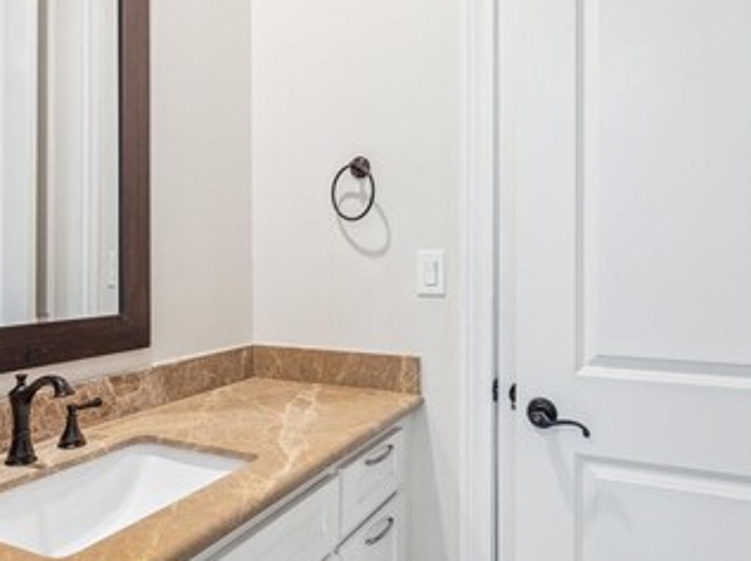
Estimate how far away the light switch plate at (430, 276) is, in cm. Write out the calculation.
Edge pixels: (430, 249), (431, 296)
Physical span ~ 13.0 cm
Span in the image = sqrt((431 - 430)**2 + (296 - 249)**2) = 47 px
Focal length ~ 620 px
Depth = focal length * physical span / span in the image = 620 * 13.0 / 47 = 171.5 cm
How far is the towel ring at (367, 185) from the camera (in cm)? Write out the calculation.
Edge pixels: (353, 157), (353, 223)
Physical span ~ 19.0 cm
Span in the image = 223 - 157 = 66 px
Depth = focal length * physical span / span in the image = 620 * 19.0 / 66 = 178.5 cm
